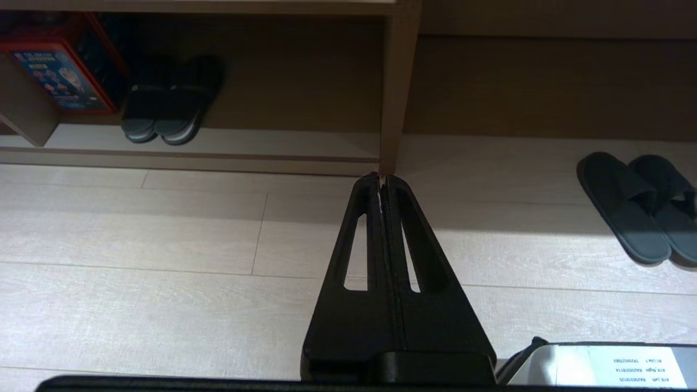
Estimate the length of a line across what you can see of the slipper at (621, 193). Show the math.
True size ≈ 26.7 cm
Edges: (593, 153), (667, 258)
Size in the image = √((667 - 593)² + (258 - 153)²) = 128 px
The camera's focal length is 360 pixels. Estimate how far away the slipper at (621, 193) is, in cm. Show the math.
Distance from the camera = focal length · true size / size in the image = 360 · 26.7 / 128 = 75.1 cm
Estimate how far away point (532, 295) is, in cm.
69.5
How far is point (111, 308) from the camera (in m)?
0.700
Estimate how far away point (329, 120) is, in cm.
83.1
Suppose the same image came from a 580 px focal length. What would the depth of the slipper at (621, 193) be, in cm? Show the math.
Distance from the camera = focal length · true size / size in the image = 580 · 26.7 / 128 = 121.0 cm
